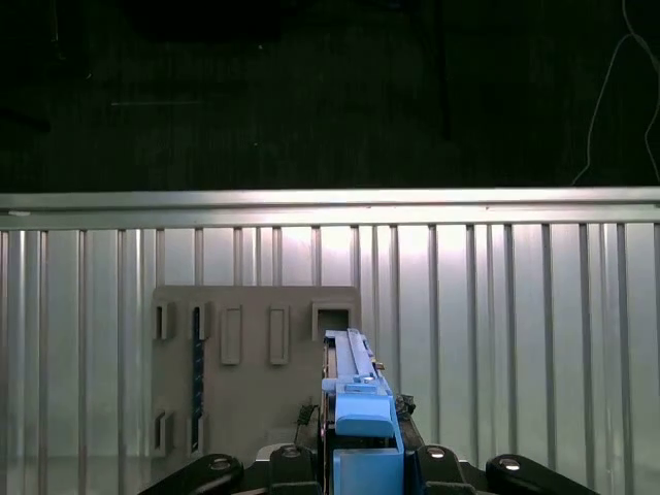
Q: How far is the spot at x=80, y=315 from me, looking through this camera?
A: Approximately 409 mm
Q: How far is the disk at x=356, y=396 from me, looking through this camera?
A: Approximately 138 mm
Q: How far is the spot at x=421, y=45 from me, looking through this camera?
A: Approximately 1242 mm
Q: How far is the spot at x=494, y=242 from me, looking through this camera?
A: Approximately 420 mm
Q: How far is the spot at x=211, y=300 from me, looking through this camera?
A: Approximately 401 mm
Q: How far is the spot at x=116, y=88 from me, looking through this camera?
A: Approximately 1214 mm
